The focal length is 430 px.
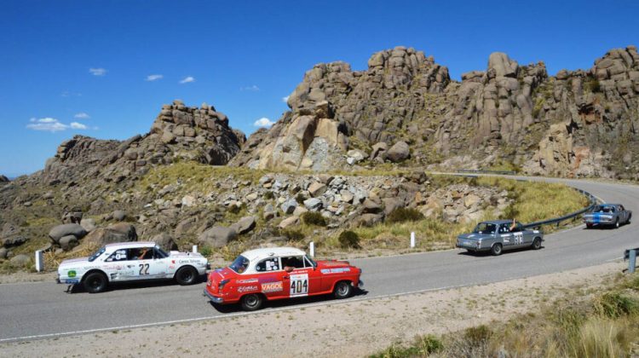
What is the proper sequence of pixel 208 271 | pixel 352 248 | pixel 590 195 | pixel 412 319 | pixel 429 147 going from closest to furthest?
pixel 412 319 < pixel 208 271 < pixel 352 248 < pixel 590 195 < pixel 429 147

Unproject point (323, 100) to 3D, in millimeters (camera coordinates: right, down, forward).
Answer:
(613, -12609, 68500)

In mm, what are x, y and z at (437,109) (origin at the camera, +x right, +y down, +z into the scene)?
(21377, -12579, 77562)

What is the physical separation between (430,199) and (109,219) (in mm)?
34311

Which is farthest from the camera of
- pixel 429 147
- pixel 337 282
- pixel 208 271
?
pixel 429 147

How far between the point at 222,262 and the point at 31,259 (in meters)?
9.71

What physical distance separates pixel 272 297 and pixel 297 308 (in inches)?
32.4

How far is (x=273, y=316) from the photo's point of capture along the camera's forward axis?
11789 millimetres

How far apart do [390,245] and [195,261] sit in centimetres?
1155

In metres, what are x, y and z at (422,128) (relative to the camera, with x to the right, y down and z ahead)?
(17.67, -8.72, 73.69)

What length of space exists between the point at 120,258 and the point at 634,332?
14.7 m

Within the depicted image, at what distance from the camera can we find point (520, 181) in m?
39.3

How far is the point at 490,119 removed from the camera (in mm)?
64625

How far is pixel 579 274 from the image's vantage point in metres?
15.0

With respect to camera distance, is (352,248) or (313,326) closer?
(313,326)

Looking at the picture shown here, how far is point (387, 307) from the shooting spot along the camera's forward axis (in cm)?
1234

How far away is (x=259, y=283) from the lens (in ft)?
40.6

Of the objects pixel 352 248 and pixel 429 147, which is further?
pixel 429 147

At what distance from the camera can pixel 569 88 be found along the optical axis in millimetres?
62125

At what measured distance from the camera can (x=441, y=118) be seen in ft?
243

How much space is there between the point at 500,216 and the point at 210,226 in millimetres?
24388

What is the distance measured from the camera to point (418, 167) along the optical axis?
6203cm

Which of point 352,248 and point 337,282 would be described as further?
point 352,248
